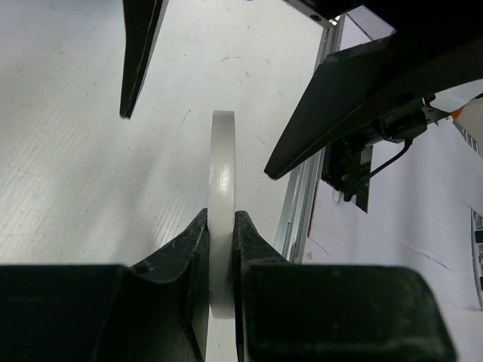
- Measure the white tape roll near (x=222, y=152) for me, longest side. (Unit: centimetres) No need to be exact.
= 9
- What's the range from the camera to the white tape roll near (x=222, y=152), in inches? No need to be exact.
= 5
